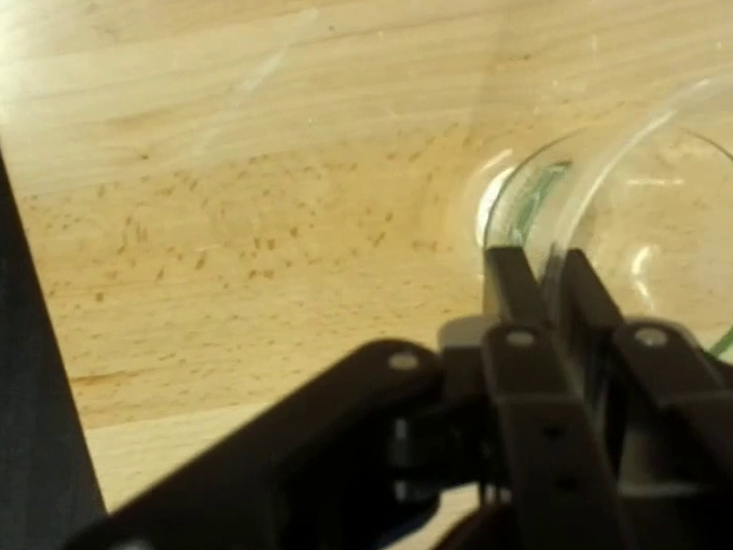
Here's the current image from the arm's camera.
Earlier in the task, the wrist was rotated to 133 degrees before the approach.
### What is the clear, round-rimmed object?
A transparent cup or glass

### Camera-to-point at (190, 290) range? Write numbers in words.
Twenty-eight centimetres

### Which is nearer to the camera, would you say: the point at (2, 279) or the gripped cup seen at (729, 221)?
The gripped cup seen at (729, 221)

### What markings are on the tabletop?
Small brown flecks and wood grain

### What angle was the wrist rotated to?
133 degrees

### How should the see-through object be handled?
Grip its side gently and move it slowly so it doesn't slip or break.

